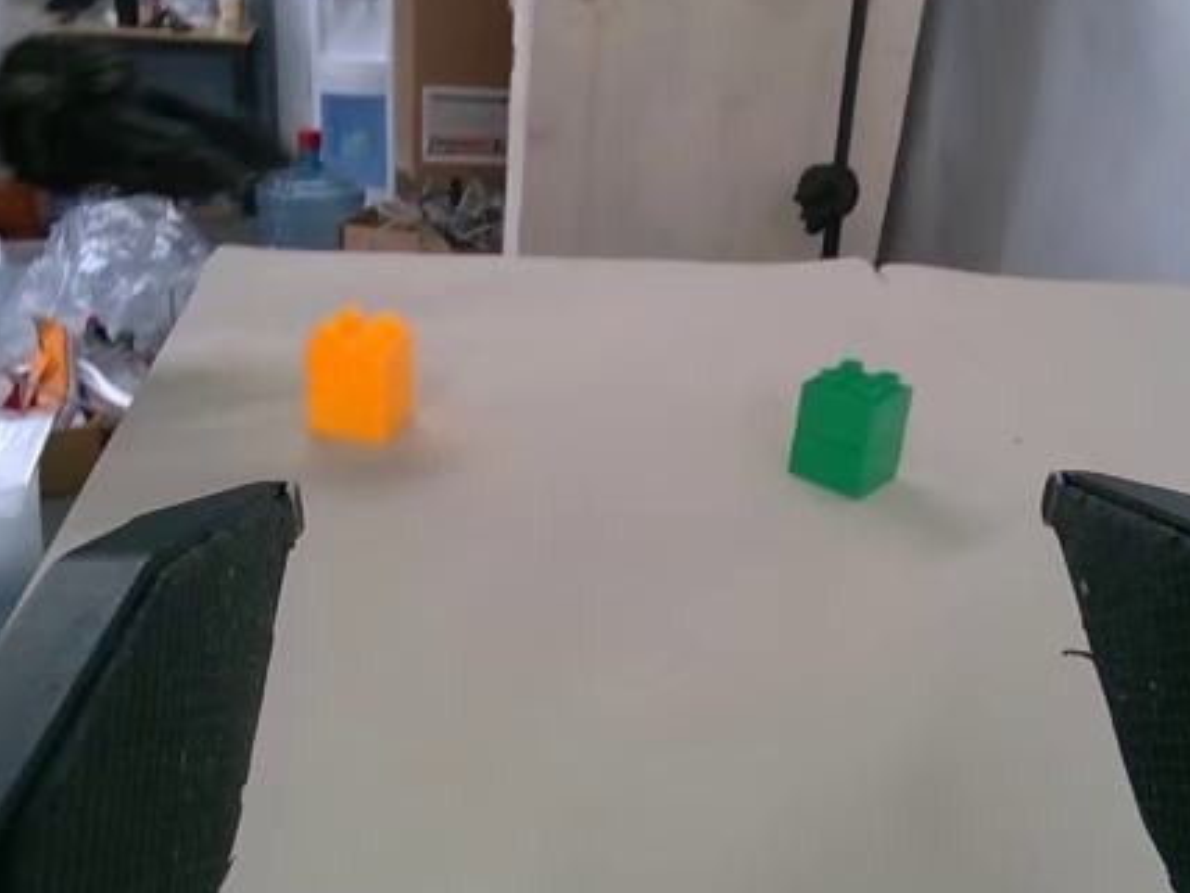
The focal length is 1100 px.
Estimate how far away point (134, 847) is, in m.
0.068
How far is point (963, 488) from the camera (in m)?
0.419
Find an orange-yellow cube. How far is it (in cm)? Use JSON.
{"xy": [357, 360], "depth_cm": 40.2}
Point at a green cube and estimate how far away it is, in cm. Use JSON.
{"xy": [852, 407], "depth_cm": 40.0}
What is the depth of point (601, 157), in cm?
109.2
